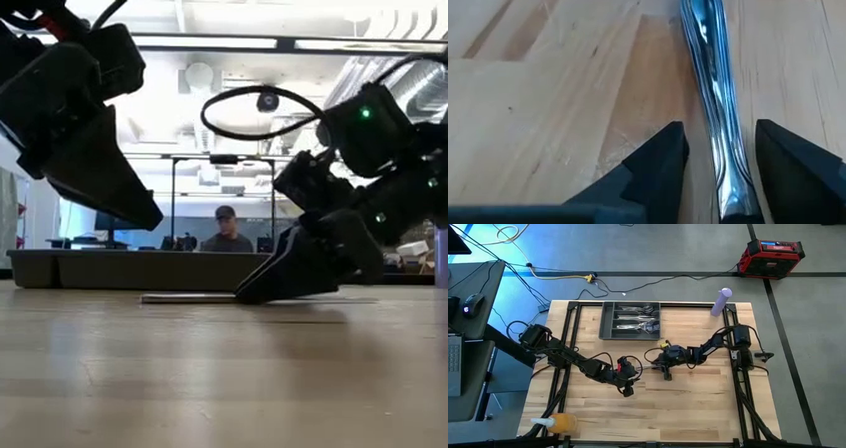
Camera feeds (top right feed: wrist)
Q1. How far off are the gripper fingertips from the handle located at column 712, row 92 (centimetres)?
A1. About 1.7 centimetres from the handle located at column 712, row 92.

